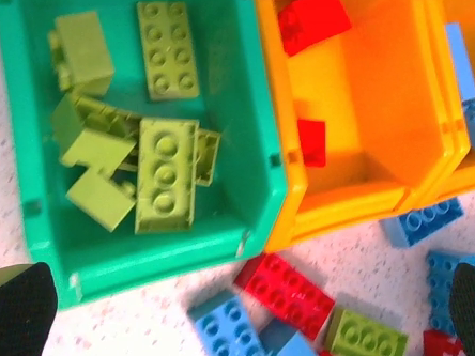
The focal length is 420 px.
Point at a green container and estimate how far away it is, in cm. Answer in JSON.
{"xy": [13, 93], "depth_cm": 17.0}
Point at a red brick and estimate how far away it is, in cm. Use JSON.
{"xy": [285, 290], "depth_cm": 27.1}
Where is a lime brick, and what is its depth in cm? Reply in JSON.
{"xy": [367, 342], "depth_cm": 30.3}
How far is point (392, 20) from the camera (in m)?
0.280
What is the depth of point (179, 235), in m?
0.230
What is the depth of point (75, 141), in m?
0.202
